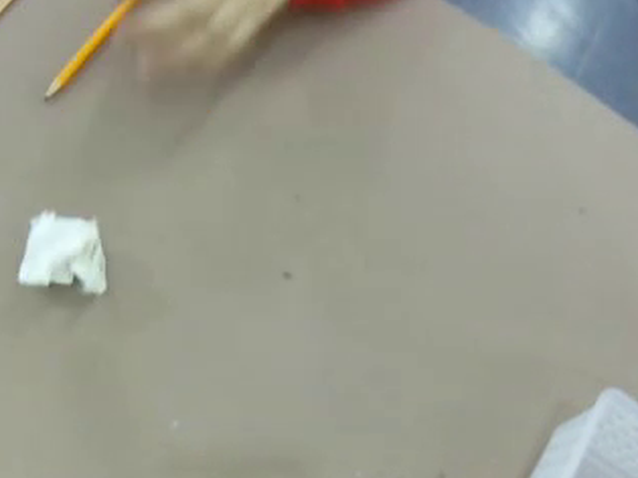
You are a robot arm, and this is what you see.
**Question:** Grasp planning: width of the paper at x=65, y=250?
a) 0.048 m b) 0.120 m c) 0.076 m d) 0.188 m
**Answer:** a

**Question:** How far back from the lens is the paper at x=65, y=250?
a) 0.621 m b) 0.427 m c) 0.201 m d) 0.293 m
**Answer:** b

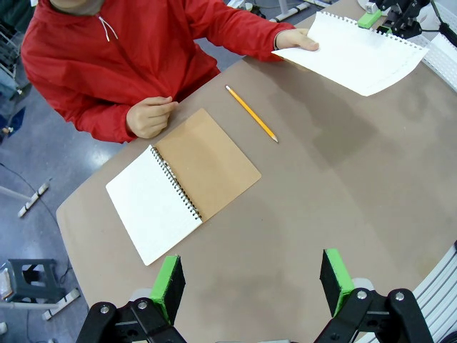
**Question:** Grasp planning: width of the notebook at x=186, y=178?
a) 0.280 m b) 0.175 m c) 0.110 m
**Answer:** a

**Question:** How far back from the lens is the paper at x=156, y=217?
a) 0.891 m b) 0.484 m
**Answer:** b

